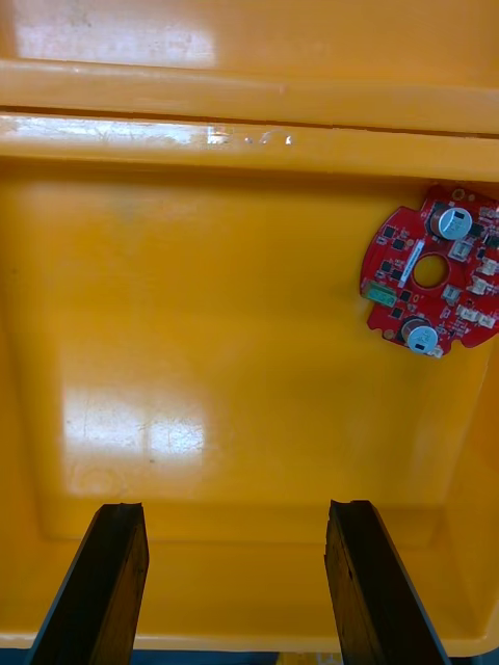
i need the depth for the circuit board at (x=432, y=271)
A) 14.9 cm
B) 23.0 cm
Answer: B
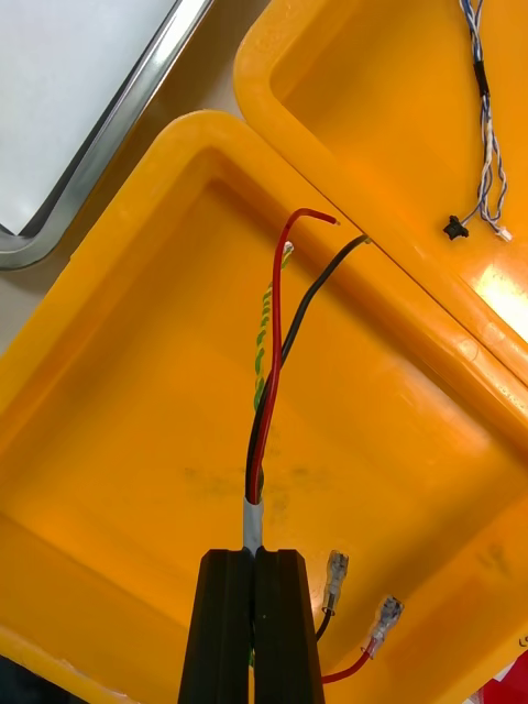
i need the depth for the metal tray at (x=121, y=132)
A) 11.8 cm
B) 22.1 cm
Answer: B
